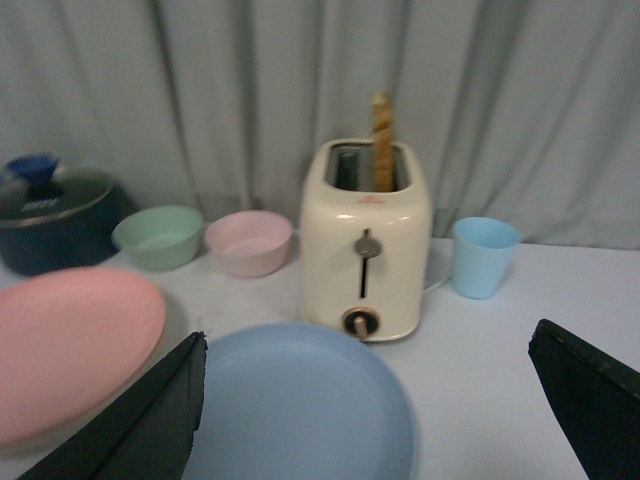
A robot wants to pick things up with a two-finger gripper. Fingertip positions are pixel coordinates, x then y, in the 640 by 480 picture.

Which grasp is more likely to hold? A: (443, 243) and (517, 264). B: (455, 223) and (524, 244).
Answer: A

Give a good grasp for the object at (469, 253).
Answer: [[443, 240], [518, 261]]

